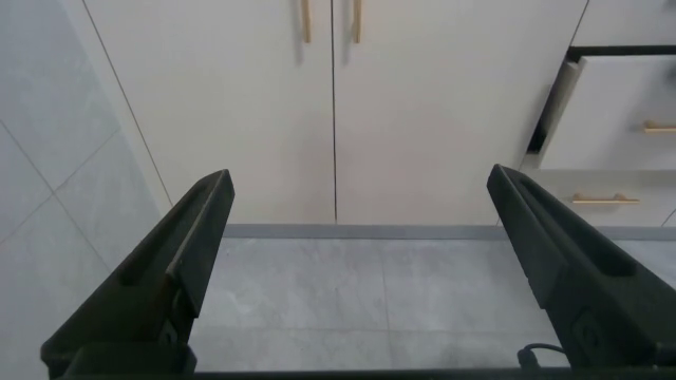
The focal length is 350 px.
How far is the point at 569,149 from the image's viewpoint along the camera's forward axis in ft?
2.375

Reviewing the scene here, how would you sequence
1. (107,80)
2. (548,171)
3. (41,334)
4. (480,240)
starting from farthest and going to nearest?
1. (480,240)
2. (548,171)
3. (107,80)
4. (41,334)

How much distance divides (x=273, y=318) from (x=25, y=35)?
682 millimetres

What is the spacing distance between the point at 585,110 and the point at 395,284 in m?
0.566

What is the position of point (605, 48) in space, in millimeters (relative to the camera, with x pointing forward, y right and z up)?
(584, 472, 256)

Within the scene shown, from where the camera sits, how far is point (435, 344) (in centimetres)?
76.6

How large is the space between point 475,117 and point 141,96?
2.116 feet

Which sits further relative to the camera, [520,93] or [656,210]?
[656,210]

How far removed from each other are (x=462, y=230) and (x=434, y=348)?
0.355 m

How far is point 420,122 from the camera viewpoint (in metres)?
0.682

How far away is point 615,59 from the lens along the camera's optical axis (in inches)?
23.26

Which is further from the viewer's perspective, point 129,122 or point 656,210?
point 656,210

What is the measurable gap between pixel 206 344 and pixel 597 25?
973 millimetres

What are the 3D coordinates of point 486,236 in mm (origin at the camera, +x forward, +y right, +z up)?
(993, 442, -123)

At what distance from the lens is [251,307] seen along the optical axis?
0.836 metres

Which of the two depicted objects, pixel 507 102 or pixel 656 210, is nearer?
pixel 507 102

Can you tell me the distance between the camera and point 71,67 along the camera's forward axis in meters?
0.552

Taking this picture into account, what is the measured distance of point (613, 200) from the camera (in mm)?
827

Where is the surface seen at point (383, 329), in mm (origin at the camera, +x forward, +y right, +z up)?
(791, 114, -313)

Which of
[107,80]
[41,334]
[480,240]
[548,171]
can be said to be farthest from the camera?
[480,240]

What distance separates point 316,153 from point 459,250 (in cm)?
51.4

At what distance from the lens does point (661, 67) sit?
602 mm

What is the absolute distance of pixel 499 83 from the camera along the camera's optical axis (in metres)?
0.623
